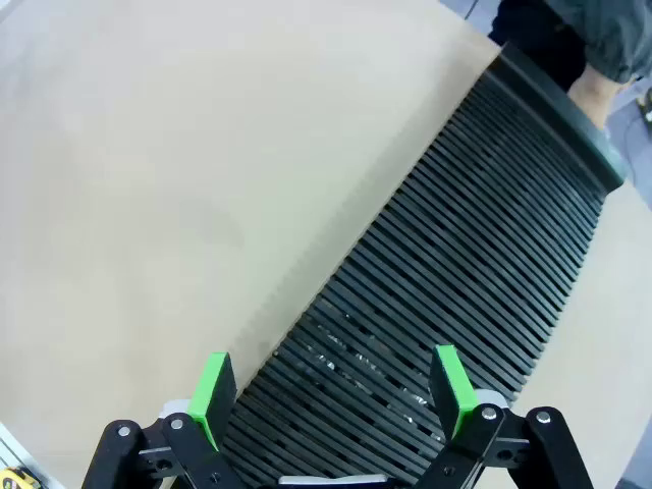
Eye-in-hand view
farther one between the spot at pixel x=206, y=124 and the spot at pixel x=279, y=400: The spot at pixel x=206, y=124.
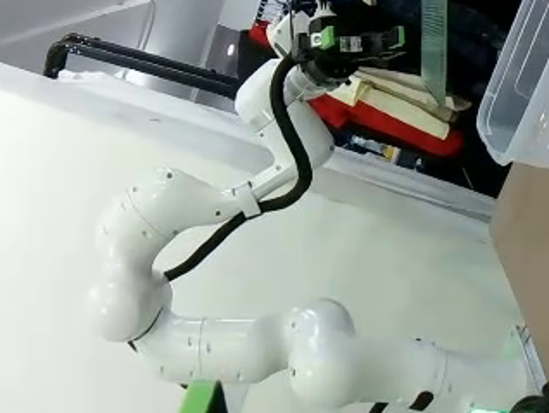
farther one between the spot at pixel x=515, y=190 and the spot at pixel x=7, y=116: The spot at pixel x=7, y=116.
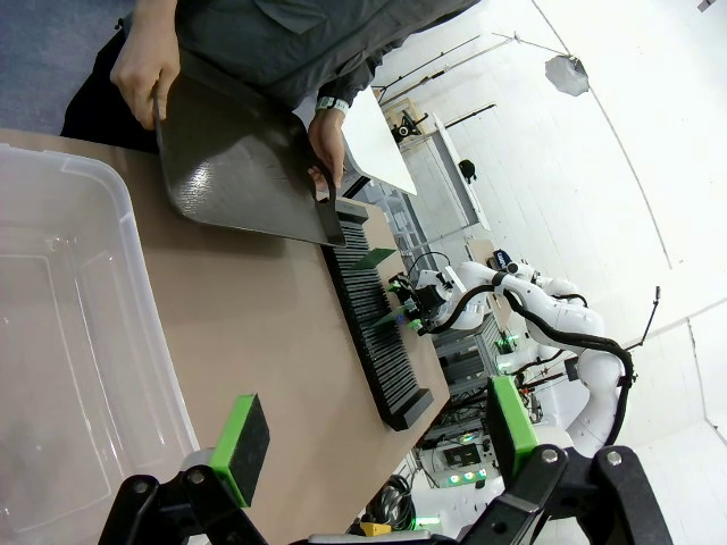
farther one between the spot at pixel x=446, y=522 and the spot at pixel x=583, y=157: The spot at pixel x=583, y=157.
